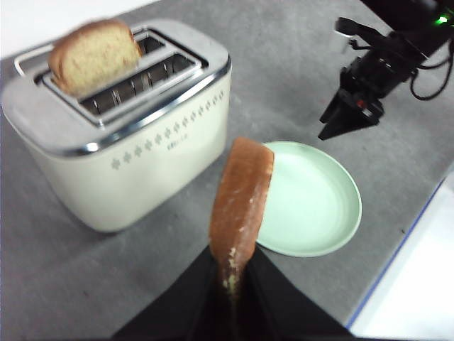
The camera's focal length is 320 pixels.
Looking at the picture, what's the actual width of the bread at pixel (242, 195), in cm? 1.6 centimetres.
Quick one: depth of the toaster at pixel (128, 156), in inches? 13.3 inches.
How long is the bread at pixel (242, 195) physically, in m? 0.050 metres.
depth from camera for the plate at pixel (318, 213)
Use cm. 48.7 centimetres.
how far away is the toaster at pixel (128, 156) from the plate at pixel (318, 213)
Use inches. 11.6 inches.
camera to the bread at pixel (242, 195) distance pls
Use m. 0.101 metres.
